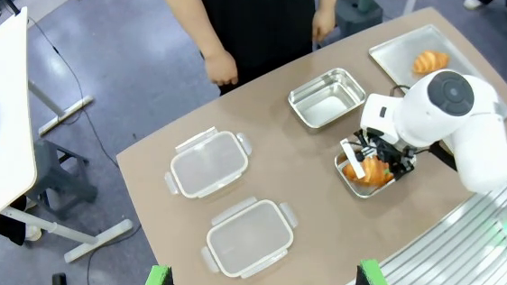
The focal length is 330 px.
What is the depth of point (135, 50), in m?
2.170
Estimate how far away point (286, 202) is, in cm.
78.5
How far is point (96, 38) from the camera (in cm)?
227.1
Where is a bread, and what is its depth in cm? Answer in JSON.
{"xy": [429, 62], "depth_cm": 84.6}
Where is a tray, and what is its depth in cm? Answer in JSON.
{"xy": [329, 96], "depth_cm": 88.0}
